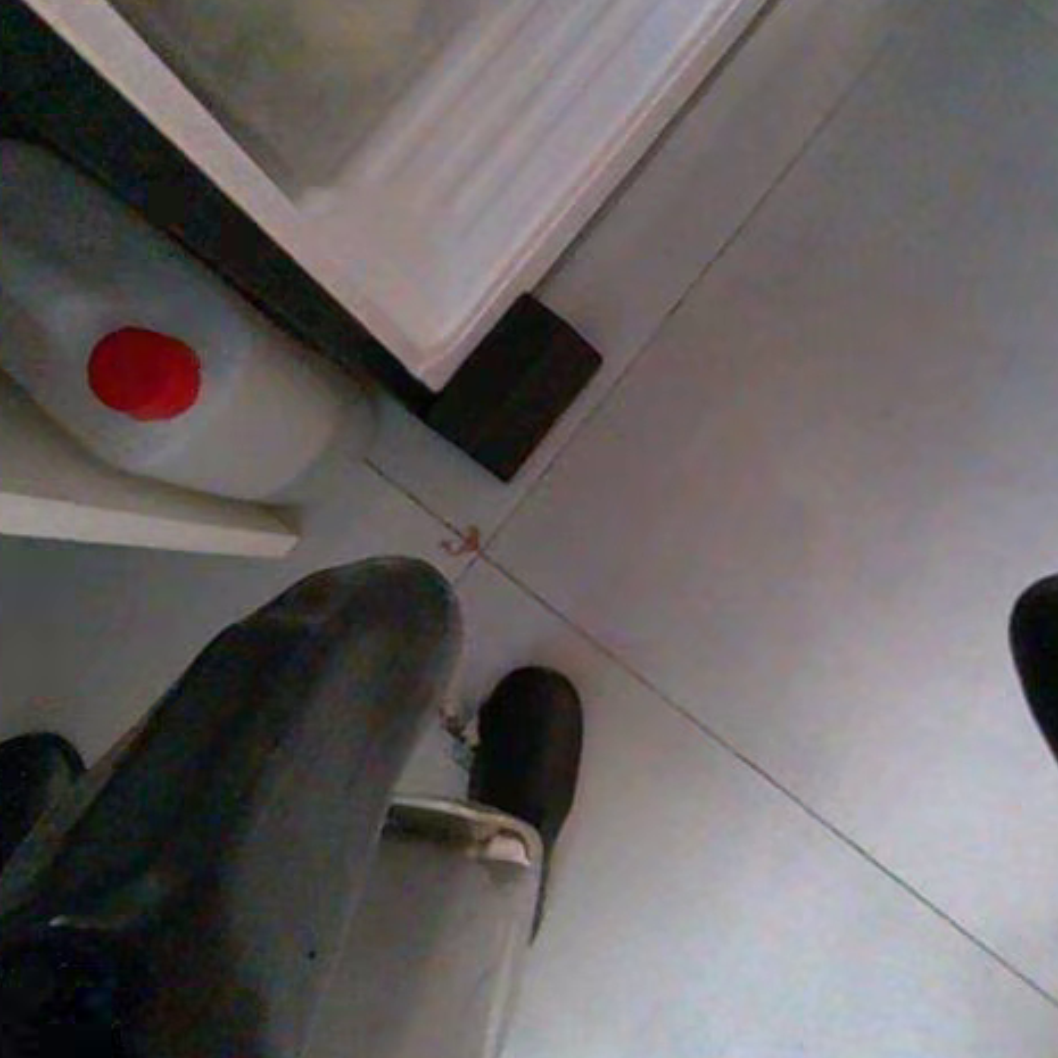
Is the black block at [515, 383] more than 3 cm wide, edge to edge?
Yes
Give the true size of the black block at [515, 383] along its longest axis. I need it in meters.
Approximately 0.111 m
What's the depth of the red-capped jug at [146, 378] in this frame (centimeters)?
Approximately 41.6 cm
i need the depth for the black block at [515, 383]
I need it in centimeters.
Approximately 63.6 cm
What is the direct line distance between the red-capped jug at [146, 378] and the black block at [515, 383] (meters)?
Approximately 0.258 m
